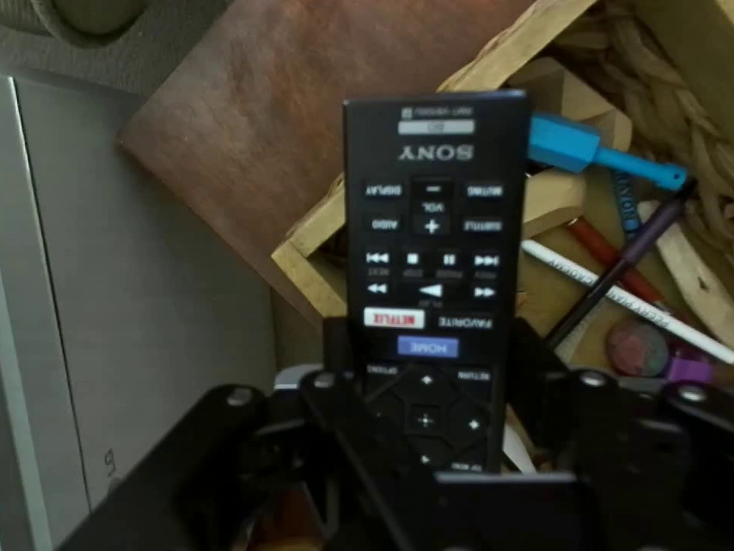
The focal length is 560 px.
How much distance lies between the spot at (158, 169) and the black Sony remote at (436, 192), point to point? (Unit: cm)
Around 25.0 centimetres.
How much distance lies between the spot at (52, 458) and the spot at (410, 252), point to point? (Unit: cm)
Around 24.0 centimetres.
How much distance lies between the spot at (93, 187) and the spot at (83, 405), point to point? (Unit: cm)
Around 12.6 centimetres.
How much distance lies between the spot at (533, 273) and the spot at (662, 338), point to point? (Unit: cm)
Around 8.2 centimetres.
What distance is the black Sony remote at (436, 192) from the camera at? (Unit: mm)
141 millimetres.
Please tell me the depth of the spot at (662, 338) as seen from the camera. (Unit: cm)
It's roughly 34.2 centimetres from the lens.
